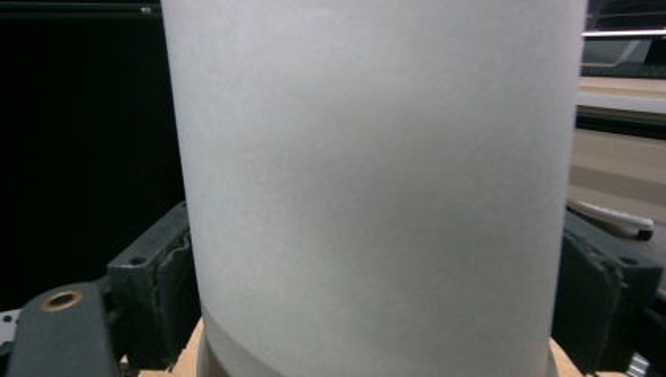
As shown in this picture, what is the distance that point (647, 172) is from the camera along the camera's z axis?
42.94 inches

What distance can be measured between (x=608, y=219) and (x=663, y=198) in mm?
538

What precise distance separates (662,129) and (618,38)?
0.893m

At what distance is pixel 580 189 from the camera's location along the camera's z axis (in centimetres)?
123.5

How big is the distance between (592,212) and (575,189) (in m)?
0.500

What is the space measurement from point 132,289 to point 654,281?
9.4 centimetres

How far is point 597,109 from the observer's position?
1.069m

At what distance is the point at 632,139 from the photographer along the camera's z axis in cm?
109.1

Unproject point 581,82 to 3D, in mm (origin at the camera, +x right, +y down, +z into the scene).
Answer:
(878, -372, 1192)

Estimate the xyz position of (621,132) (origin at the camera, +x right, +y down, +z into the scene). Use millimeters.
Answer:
(713, -137, 836)

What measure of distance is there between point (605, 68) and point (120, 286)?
1785 millimetres

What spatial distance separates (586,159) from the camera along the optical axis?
46.94 inches

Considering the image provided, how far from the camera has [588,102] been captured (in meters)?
1.079

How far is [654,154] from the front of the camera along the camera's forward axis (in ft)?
3.495

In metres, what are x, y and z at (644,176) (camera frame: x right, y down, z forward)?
(1.012, -0.037, 1.098)

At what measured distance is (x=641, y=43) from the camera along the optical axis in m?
1.453

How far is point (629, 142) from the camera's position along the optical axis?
1.098 m
